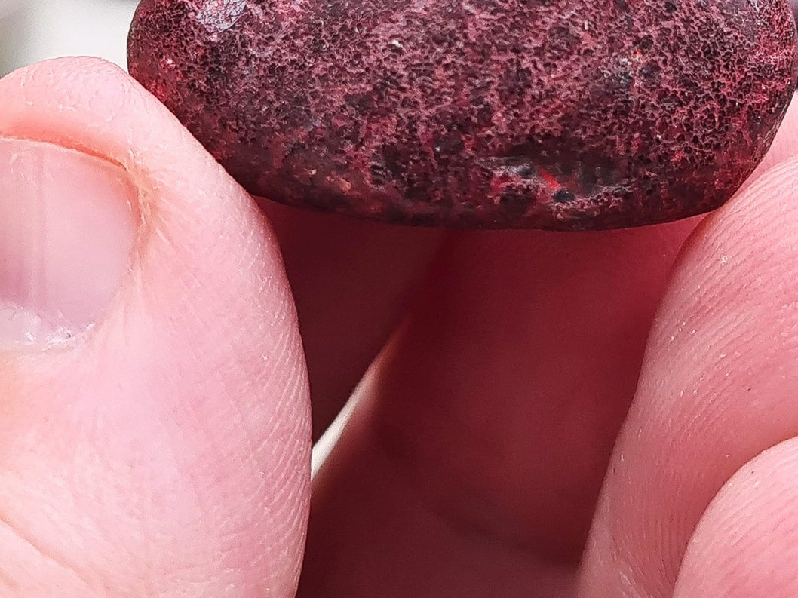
**Question:** From the camera, how far is the red tumbled stone seen at (477, 24)?
(A) 0.563m
(B) 0.179m
(C) 0.101m
(D) 0.317m
**Answer:** C

**Question:** I'd like the distance from the camera to point (375, 236).
(A) 0.127m
(B) 0.268m
(C) 0.563m
**Answer:** A

**Question:** depth of point (419, 82)
(A) 0.202m
(B) 0.100m
(C) 0.049m
(D) 0.024m
**Answer:** B

**Question:** From the camera, how far is point (30, 440)?
(A) 0.063m
(B) 0.097m
**Answer:** B

